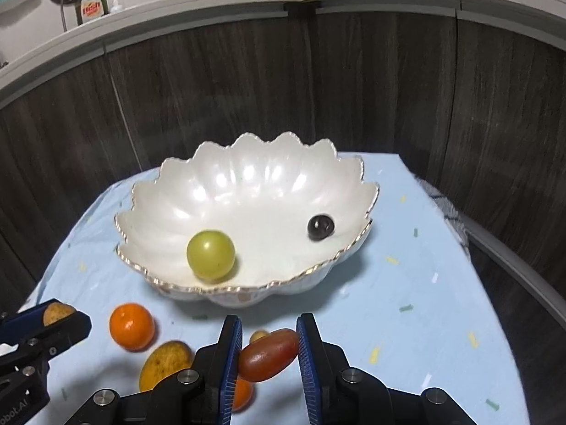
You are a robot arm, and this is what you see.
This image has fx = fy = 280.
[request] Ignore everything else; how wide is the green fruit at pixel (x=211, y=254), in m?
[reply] approx. 0.046 metres
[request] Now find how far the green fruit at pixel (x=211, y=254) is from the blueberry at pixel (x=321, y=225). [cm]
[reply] approx. 11.6 centimetres
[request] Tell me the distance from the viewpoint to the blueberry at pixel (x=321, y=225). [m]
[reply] approx. 0.290 metres
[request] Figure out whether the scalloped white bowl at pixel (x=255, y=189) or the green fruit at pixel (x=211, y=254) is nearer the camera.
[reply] the green fruit
